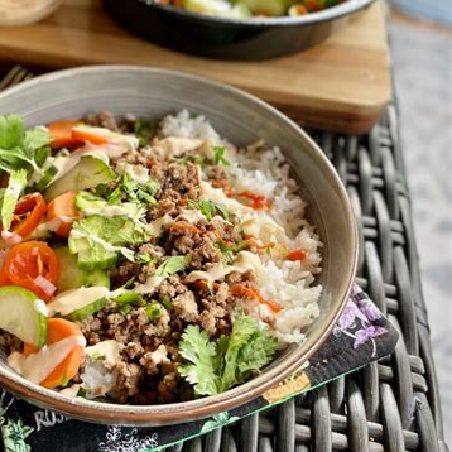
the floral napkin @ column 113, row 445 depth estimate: 473 mm
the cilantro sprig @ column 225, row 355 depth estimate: 478 mm
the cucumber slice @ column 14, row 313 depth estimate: 487 mm
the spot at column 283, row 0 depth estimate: 674 mm
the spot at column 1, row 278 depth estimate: 507 mm
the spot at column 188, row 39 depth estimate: 637 mm
